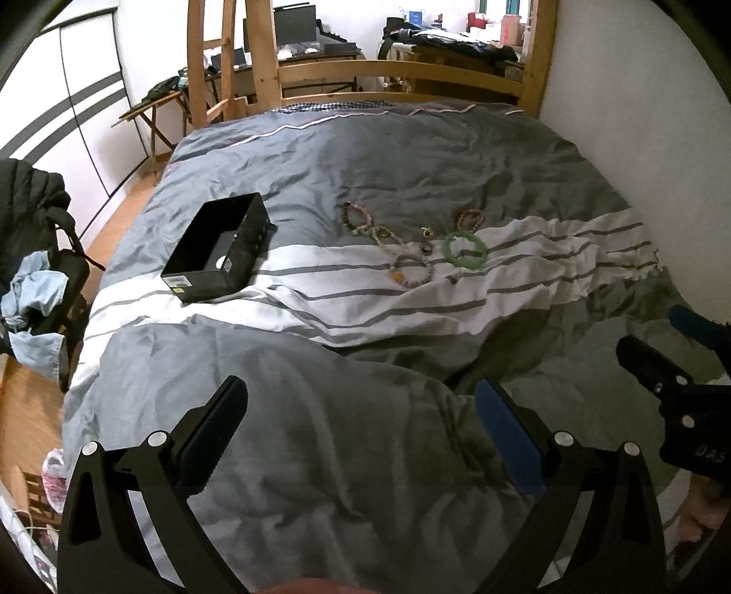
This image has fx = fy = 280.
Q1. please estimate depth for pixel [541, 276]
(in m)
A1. That's 0.388 metres.

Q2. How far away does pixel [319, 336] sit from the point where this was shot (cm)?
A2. Close to 33.6 centimetres.

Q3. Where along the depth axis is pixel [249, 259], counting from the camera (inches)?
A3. The camera is 15.5 inches from pixel [249, 259].

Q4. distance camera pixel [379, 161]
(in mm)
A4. Roughly 573 millimetres from the viewpoint.

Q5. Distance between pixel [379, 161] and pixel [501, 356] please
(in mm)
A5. About 477 millimetres apart.

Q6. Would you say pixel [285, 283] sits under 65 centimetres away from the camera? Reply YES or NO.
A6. YES

